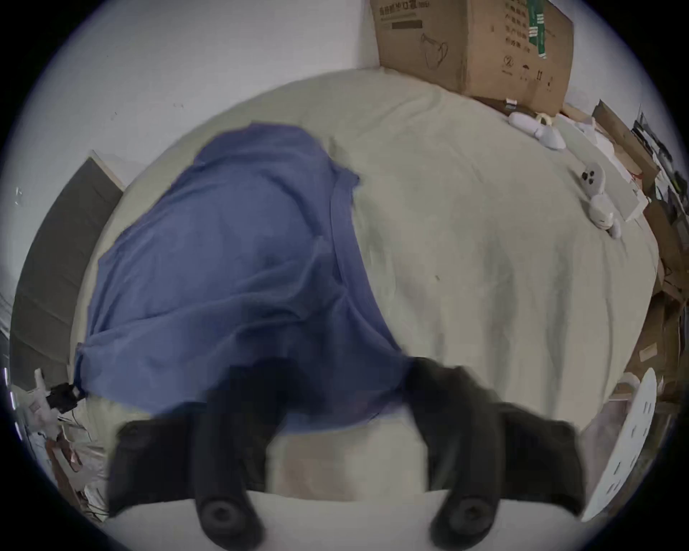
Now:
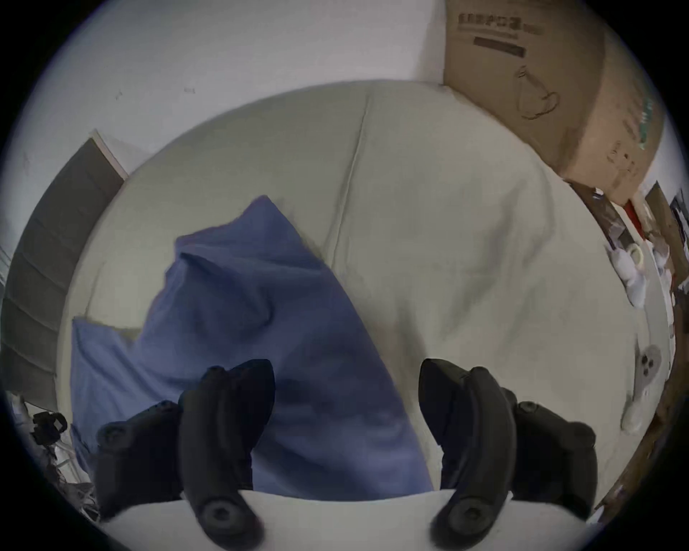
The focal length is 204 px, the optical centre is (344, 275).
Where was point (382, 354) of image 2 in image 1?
[318, 148]
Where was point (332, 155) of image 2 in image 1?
[292, 110]
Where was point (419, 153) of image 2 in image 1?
[343, 98]
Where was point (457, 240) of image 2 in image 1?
[357, 117]
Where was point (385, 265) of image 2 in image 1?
[319, 130]
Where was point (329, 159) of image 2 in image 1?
[291, 112]
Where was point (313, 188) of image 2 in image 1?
[283, 122]
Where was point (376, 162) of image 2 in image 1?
[317, 106]
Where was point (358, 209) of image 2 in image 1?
[306, 121]
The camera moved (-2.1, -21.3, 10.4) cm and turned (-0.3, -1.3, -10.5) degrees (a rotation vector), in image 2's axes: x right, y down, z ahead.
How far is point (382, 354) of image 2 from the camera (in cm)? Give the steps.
Same point in image 1: (318, 148)
Lens distortion: too large to triangulate
Depth by eye ≈ 11.9 cm
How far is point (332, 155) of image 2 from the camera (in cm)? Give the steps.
Same point in image 1: (292, 110)
Lens distortion: too large to triangulate
Depth by eye ≈ 22.2 cm
